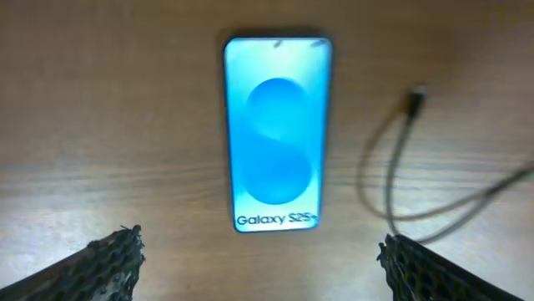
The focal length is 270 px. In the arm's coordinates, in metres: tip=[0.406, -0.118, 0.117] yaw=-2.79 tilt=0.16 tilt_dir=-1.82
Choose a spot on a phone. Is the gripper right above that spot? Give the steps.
Phone: pixel (277, 66)
Where the gripper would land: (251, 145)
Error right in the image ~ 0.019 m
Error up in the image ~ 0.059 m
Image right, in the arm's axes = (cos(yaw), sin(yaw)) = (cos(-2.79), sin(-2.79)) = (-0.939, -0.344)
Image up, in the arm's axes = (-sin(yaw), cos(yaw)) = (0.344, -0.939)
Move = error right * image right + error up * image up = 0.019 * (-0.939, -0.344) + 0.059 * (0.344, -0.939) = (0.002, -0.062) m
Target = tip + move = (0.406, -0.118) + (0.002, -0.062) = (0.408, -0.180) m
Length of the move = sqrt(0.002**2 + (-0.062)**2) = 0.062 m
Lined up (within 0.02 m)? 0.062 >= 0.02, so no
